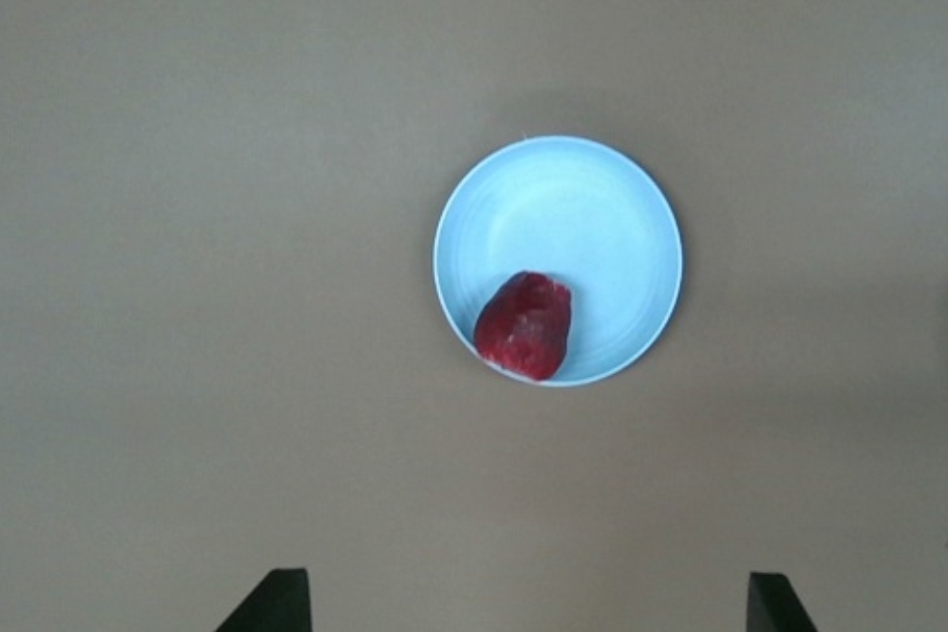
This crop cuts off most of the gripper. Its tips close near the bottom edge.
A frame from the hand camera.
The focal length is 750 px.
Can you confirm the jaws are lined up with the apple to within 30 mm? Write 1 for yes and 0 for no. 0
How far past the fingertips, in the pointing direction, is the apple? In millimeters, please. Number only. 402
